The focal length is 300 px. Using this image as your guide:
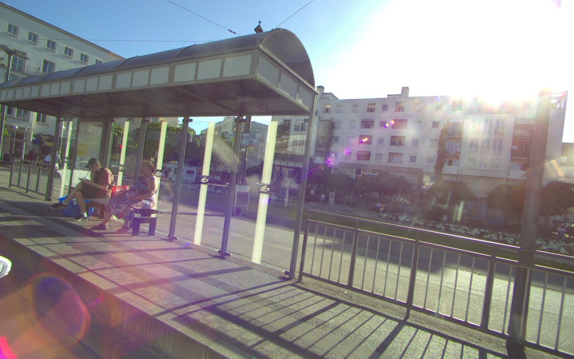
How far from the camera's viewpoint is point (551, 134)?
288 centimetres

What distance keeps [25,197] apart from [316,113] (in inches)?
345

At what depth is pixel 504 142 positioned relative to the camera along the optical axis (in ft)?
138

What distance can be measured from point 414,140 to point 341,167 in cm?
1343

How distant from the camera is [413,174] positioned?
49060 millimetres

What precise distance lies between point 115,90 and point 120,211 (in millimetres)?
1980

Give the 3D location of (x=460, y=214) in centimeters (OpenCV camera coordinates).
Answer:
(1649, 250, 2826)

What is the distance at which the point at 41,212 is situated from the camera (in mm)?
6190

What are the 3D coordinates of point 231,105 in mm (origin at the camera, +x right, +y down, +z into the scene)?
(-946, -1324, 4936)

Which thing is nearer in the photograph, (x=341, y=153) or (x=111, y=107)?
(x=111, y=107)

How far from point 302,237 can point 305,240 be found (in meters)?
0.36

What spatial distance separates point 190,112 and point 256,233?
405 centimetres

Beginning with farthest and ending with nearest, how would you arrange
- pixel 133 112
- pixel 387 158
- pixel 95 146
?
1. pixel 387 158
2. pixel 95 146
3. pixel 133 112

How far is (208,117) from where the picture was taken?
5.17 meters

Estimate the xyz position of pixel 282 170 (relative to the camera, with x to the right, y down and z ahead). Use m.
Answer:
(-0.68, -1.88, 34.86)

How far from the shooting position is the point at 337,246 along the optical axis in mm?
8497

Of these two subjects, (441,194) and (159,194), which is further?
(441,194)

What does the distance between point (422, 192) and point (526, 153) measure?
14.3m

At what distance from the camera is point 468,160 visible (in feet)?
145

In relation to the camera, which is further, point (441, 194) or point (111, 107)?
point (441, 194)

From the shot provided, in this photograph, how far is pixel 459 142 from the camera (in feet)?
155

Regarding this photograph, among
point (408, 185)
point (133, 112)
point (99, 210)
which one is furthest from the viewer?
point (408, 185)

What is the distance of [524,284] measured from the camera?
7034 millimetres
